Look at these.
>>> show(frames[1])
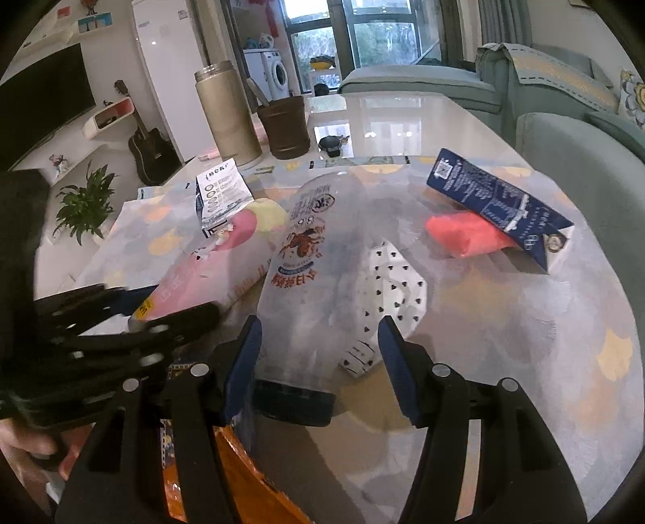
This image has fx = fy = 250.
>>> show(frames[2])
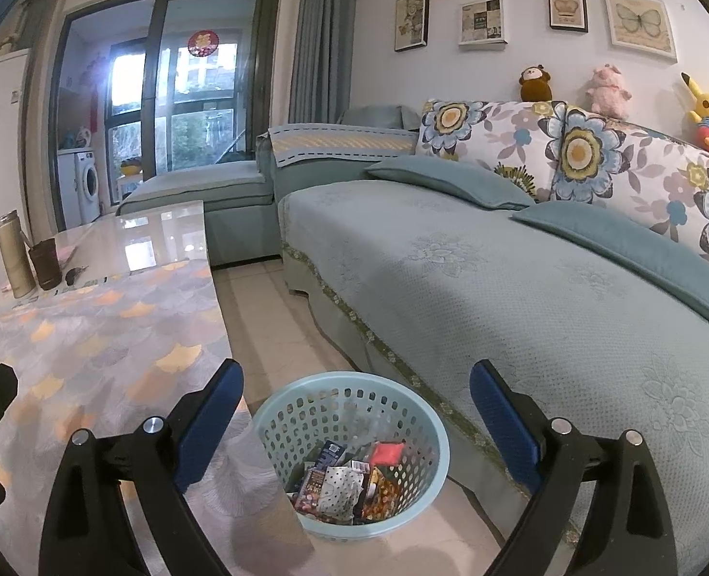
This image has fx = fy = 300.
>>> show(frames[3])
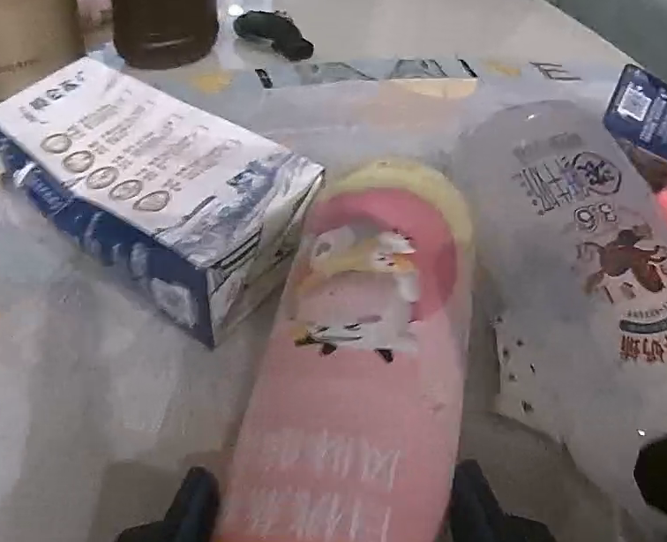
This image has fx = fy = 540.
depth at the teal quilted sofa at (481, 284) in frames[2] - 41 cm
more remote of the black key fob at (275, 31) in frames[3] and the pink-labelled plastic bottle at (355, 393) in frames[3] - The black key fob
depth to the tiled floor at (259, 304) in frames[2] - 110 cm
